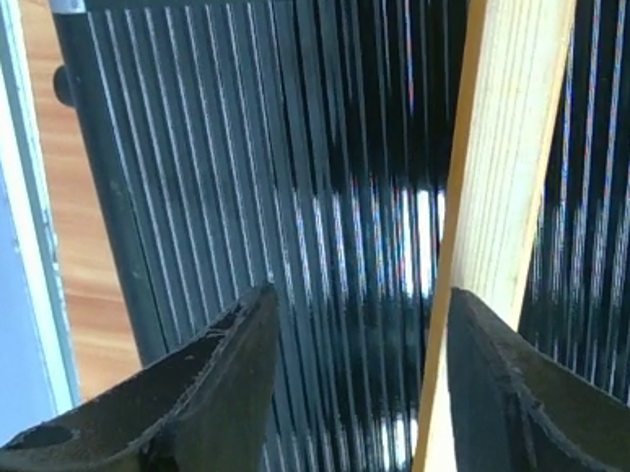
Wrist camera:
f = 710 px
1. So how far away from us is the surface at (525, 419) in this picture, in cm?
8.0 cm.
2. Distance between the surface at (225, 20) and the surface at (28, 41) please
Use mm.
118 mm.
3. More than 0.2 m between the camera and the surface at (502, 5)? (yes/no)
No.
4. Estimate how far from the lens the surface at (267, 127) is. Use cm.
17.3 cm.
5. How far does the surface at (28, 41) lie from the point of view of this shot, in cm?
24.9 cm.
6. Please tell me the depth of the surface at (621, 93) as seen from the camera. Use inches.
5.8 in.
